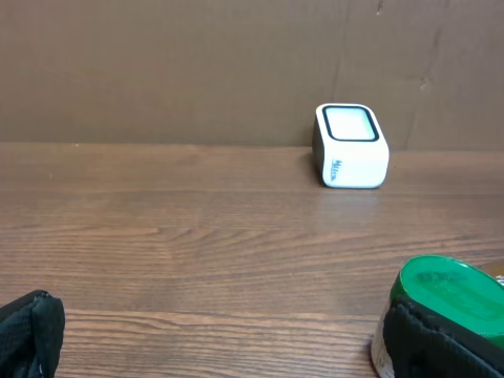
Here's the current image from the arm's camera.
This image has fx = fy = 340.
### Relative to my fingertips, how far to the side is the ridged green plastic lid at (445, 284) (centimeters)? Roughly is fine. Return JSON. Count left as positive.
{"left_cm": -15}

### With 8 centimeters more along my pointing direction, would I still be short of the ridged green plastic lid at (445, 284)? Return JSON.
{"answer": true}

